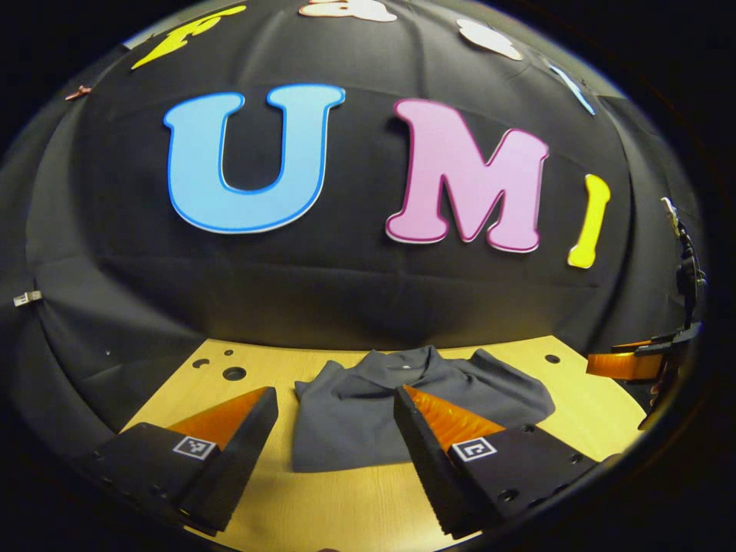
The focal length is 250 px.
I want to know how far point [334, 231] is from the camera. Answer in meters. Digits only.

0.409

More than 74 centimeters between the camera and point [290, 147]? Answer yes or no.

No

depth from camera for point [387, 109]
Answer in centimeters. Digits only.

33.5

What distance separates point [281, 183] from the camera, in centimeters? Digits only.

36.0

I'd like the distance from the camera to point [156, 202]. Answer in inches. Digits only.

12.8

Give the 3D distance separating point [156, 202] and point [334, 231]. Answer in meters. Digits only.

0.369

